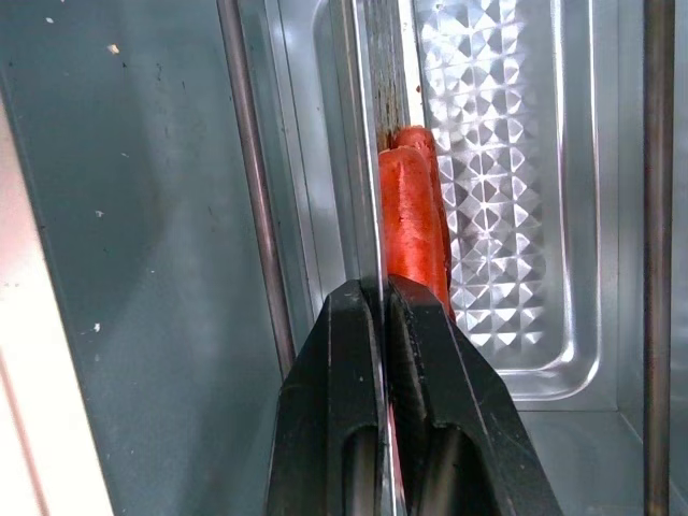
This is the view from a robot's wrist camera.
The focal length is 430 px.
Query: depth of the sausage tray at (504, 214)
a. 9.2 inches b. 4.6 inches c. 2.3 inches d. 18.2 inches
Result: a
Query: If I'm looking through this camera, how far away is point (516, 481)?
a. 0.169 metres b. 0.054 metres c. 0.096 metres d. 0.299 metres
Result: b
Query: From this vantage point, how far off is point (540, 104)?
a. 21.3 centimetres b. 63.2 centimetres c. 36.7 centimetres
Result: a
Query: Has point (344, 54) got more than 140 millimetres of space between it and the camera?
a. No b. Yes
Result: a
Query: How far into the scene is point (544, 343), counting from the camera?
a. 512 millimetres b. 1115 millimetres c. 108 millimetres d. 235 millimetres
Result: d
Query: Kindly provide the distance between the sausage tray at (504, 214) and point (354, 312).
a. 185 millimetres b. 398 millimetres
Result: a
